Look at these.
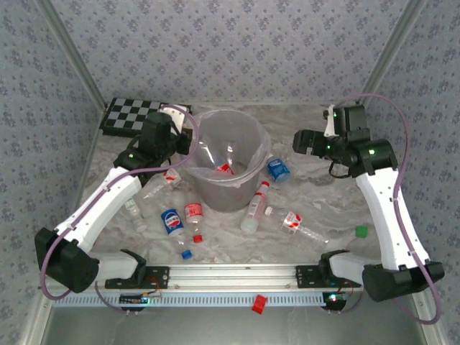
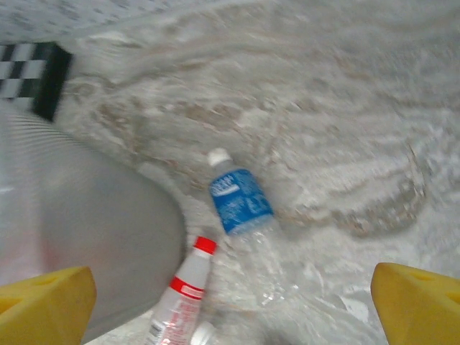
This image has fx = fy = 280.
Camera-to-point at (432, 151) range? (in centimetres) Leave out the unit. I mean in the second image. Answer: 35.8
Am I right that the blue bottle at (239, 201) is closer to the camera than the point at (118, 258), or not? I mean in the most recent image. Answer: Nope.
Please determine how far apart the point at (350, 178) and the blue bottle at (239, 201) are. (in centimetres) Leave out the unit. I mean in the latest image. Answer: 15.6
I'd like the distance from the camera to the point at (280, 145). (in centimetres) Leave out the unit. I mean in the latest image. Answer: 41.2
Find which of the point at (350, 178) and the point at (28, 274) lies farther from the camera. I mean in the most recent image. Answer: point at (350, 178)
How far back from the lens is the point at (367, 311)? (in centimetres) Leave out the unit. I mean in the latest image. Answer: 33.2
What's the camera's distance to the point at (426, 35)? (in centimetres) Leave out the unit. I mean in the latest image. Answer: 39.9
